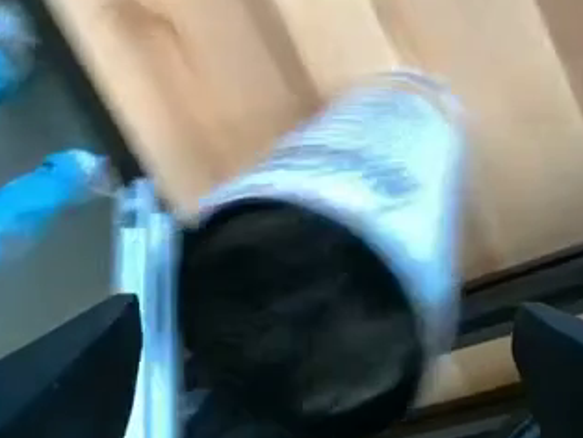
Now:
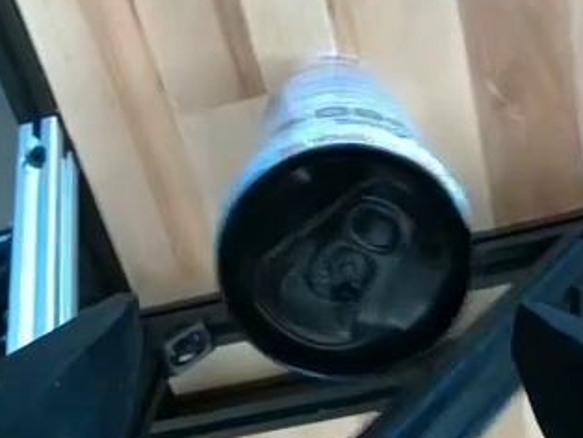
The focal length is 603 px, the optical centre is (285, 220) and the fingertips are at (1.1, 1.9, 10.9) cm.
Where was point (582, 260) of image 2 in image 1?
out of view
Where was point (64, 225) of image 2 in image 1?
[164, 279]
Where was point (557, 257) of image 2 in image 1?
out of view
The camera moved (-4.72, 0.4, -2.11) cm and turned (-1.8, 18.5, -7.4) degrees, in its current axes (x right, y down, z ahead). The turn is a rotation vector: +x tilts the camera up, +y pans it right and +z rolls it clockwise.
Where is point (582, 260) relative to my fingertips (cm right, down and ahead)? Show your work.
In image 1: out of view, so can't triangulate
Depth by eye: about 23.7 cm
Right of the camera = (x - centre x) * depth / focal length = (582 - 285) * 23.7 / 603 = 11.7 cm
Down from the camera = (y - centre y) * depth / focal length = (260 - 220) * 23.7 / 603 = 1.6 cm
Offset = (right, down, depth) - fingertips = (11.7, 1.6, 23.7) - (1.1, 1.9, 10.9) = (10.6, -0.3, 12.8) cm
Would the fingertips close on that exact spot? no
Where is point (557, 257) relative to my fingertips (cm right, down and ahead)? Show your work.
In image 1: out of view, so can't triangulate
Depth by eye: about 24.3 cm
Right of the camera = (x - centre x) * depth / focal length = (557 - 285) * 24.3 / 603 = 11.0 cm
Down from the camera = (y - centre y) * depth / focal length = (257 - 220) * 24.3 / 603 = 1.5 cm
Offset = (right, down, depth) - fingertips = (11.0, 1.5, 24.3) - (1.1, 1.9, 10.9) = (9.9, -0.4, 13.4) cm
Would the fingertips close on that exact spot? no
